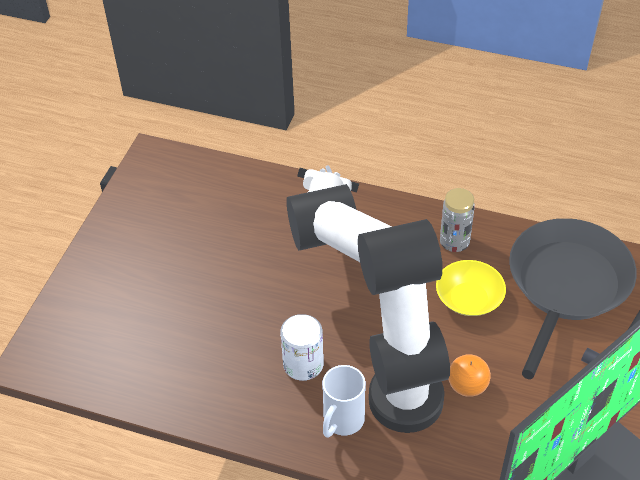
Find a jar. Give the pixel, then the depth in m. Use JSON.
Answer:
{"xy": [457, 220], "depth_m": 2.033}

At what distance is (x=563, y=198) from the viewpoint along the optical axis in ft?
10.96

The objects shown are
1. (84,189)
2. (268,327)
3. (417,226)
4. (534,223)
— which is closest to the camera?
(417,226)

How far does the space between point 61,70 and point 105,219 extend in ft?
5.78

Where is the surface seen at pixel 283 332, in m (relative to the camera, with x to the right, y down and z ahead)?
(-0.064, 0.162, 1.861)

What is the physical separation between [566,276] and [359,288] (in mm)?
403

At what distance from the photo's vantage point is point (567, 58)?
371.0cm

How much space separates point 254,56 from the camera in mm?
3352

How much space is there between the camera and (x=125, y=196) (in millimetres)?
2229

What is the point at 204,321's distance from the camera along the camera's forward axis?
201.6 centimetres

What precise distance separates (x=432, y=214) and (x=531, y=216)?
3.921ft

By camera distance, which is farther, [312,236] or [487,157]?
[487,157]

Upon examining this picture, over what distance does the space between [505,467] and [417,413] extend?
40.0 cm

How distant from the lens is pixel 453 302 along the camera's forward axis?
2.03m

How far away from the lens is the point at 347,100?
3655 mm

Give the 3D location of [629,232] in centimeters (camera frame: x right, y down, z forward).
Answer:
(94.7, -2.3, 324.4)

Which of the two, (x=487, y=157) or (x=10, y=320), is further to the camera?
(x=487, y=157)

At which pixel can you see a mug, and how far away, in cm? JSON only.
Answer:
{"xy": [343, 411], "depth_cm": 179.0}

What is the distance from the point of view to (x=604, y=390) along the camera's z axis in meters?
1.55
